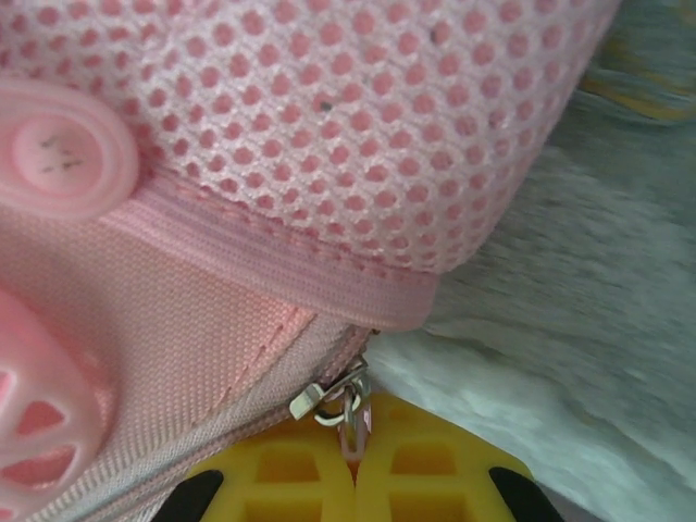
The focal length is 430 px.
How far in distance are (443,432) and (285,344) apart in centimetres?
3.2

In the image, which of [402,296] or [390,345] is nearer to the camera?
[402,296]

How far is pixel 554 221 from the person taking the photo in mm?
107

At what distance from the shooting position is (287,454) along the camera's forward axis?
69mm

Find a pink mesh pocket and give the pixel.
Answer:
(359, 120)

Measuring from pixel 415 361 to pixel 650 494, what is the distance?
63 millimetres

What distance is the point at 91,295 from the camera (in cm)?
6.1

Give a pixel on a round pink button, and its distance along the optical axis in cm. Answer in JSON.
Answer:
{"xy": [60, 152], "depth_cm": 4.9}

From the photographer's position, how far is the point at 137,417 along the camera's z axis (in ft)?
0.21

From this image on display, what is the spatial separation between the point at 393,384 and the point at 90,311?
87 mm

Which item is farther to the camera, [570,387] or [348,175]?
[570,387]

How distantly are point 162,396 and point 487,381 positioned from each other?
84mm

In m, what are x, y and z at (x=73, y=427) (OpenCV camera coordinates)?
(-0.040, 0.024, 0.060)

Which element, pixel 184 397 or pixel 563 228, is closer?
pixel 184 397

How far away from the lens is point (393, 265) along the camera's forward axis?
0.06 metres

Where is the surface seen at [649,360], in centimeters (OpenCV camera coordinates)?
(7.1, 2.4, 9.9)

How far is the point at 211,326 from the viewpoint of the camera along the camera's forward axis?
0.06 meters

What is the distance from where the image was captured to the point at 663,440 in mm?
99

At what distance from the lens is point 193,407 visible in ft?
0.22
